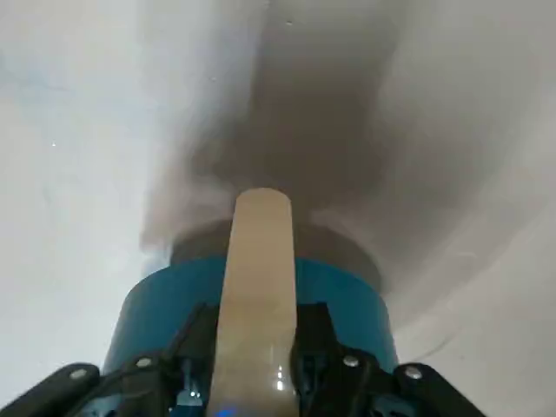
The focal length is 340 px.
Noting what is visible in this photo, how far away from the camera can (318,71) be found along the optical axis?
0.587 feet

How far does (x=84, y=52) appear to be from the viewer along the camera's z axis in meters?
0.170

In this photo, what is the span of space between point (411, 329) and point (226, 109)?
0.301 metres

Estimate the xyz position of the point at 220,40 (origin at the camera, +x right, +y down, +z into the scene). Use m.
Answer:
(-0.030, -0.086, 0.168)

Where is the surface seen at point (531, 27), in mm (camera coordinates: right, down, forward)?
(124, -92, 165)

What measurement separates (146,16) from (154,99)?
0.138 ft

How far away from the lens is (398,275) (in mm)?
296

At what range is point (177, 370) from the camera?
10.4cm

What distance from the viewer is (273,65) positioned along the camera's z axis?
17.6 centimetres

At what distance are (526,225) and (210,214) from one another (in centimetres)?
24.1

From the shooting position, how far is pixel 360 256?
0.279 metres

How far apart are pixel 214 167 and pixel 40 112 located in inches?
4.04

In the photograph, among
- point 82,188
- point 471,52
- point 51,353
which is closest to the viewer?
point 471,52

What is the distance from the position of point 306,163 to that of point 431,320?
23.6cm

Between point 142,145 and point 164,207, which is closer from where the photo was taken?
point 142,145

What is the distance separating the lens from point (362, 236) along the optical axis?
0.263 metres

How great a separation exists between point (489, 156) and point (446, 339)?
0.242 metres

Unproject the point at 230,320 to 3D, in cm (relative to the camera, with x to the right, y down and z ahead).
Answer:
(-1.8, 3.8, 11.9)

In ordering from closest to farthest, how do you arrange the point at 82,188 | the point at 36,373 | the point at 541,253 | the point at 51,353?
the point at 82,188
the point at 541,253
the point at 51,353
the point at 36,373

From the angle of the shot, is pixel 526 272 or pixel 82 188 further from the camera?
pixel 526 272

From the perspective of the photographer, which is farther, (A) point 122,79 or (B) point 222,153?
(B) point 222,153

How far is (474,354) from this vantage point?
1.298 feet

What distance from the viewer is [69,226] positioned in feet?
0.821
